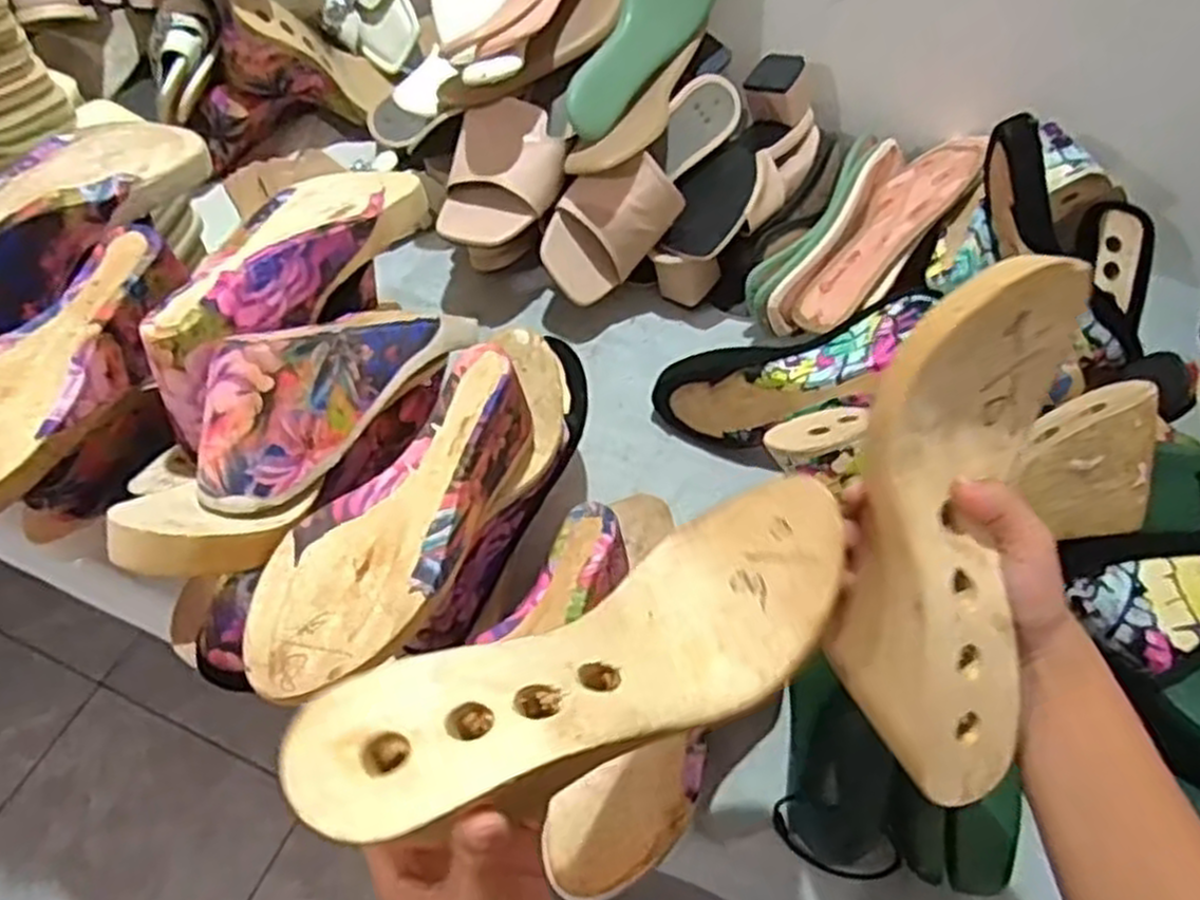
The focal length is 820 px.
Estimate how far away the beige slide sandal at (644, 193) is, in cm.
73.0
